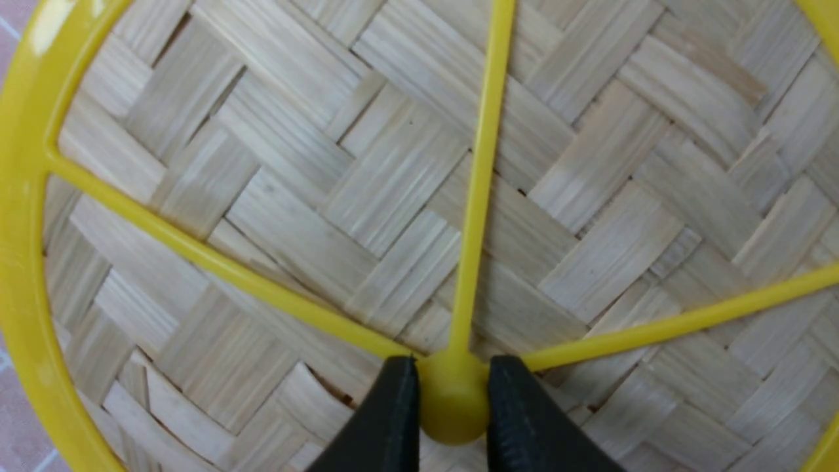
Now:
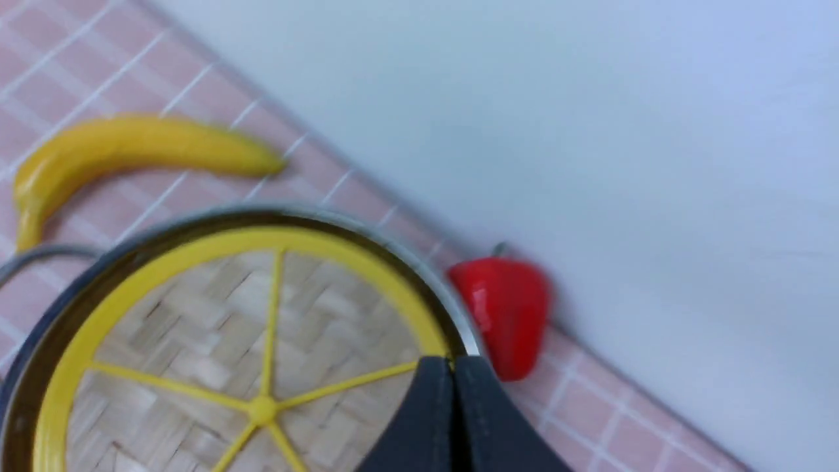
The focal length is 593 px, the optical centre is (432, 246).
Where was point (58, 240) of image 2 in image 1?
out of view
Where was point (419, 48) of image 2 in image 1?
out of view
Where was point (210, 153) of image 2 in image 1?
out of view
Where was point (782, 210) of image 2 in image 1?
out of view
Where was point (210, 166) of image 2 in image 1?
out of view
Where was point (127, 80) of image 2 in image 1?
out of view
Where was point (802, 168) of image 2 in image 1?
out of view
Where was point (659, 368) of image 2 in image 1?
out of view
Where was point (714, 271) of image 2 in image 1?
out of view
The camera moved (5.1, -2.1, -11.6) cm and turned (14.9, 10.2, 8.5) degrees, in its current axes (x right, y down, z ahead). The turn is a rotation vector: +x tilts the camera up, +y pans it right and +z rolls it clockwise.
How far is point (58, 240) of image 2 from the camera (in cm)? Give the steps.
Same point in image 1: out of view, so can't triangulate
Estimated depth ~ 42.5 cm
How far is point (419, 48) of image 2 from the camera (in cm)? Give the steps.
Same point in image 1: out of view, so can't triangulate
Estimated depth ~ 33.9 cm
